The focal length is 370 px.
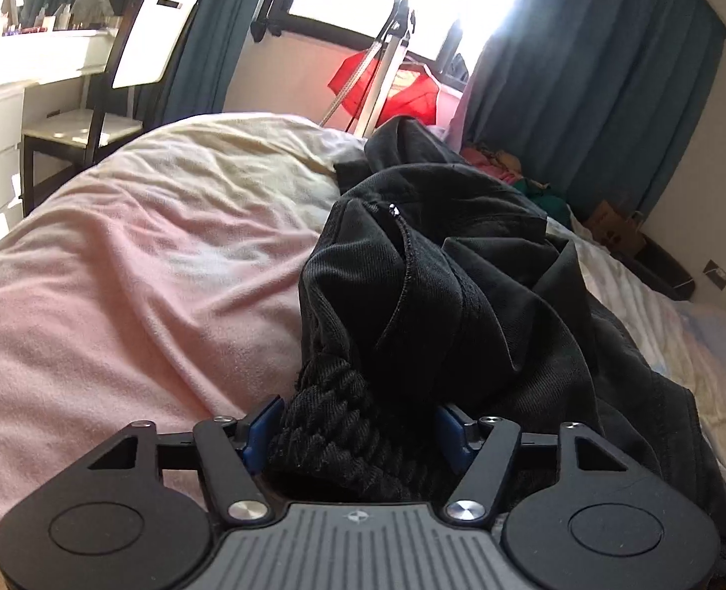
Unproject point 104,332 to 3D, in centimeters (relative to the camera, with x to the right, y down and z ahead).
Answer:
(-12.3, 1.6, 14.6)

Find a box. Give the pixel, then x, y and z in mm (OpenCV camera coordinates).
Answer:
(614, 229), at (1276, -345, 1554)

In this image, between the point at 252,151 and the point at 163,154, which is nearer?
the point at 163,154

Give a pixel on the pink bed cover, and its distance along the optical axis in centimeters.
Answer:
[106,289], 16.8 centimeters

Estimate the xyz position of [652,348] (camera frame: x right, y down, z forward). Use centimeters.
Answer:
(50.2, 8.5, 49.6)

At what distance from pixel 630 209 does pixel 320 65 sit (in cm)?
165.8

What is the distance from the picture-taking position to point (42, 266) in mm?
160

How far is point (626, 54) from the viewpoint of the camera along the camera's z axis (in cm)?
121.2

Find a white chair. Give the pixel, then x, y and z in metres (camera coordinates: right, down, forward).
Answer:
[145, 44], at (-0.668, -0.790, 0.811)

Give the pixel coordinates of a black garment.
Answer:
(455,289)

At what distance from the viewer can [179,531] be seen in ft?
0.158

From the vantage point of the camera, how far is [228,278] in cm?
21.6

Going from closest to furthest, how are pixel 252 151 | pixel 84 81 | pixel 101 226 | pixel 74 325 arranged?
1. pixel 74 325
2. pixel 101 226
3. pixel 252 151
4. pixel 84 81

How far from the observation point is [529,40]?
1234 millimetres

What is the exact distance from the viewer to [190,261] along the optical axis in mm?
221

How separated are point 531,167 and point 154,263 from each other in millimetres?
1830

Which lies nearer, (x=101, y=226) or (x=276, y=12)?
(x=101, y=226)

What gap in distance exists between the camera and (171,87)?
51.32 inches

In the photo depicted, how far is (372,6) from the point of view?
1375 mm

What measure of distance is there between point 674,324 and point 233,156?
1048 mm

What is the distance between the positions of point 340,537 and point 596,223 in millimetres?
2013
